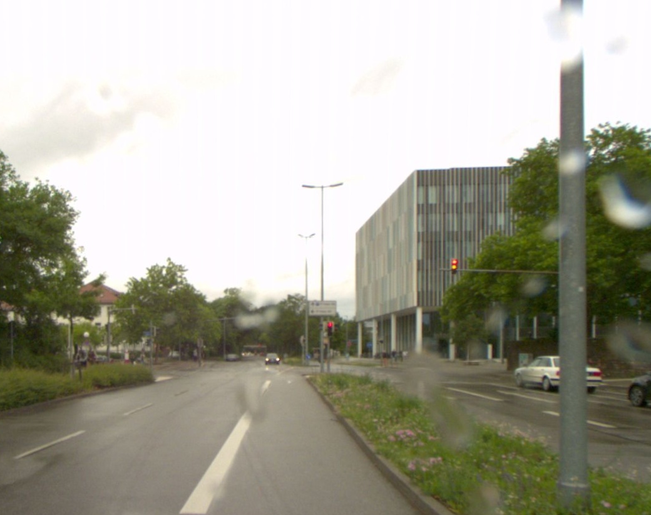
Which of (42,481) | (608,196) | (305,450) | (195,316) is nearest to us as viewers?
(42,481)

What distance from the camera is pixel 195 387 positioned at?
24481 millimetres

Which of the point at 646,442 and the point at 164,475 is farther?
the point at 646,442

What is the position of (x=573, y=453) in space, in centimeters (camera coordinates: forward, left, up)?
(512, -194, -164)

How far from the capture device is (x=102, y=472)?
23.1ft

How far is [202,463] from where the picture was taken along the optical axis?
7.83 meters

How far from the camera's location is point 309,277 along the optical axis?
64.9 m

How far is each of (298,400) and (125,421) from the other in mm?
6525

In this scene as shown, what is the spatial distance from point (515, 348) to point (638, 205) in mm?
13956

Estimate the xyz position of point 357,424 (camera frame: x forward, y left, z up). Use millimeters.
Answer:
(10667, -502, -3091)

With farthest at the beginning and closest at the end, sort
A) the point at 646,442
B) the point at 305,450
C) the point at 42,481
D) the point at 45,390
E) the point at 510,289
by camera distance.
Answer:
1. the point at 510,289
2. the point at 45,390
3. the point at 646,442
4. the point at 305,450
5. the point at 42,481

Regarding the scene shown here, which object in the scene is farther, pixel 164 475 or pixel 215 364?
pixel 215 364

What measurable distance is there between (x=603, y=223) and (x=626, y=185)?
10.6ft

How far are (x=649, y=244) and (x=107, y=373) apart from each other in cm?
3213

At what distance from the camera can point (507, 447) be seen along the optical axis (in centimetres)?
888

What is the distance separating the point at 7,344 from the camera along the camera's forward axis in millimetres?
26467

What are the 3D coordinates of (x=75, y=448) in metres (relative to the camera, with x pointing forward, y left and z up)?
(8.84, 4.35, -3.26)

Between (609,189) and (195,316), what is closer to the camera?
(609,189)

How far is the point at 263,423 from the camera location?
481 inches

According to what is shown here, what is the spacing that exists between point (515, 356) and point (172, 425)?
40.5m

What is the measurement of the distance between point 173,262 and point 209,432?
60.6 m

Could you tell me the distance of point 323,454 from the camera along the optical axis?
8619 mm

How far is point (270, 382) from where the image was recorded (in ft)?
90.5
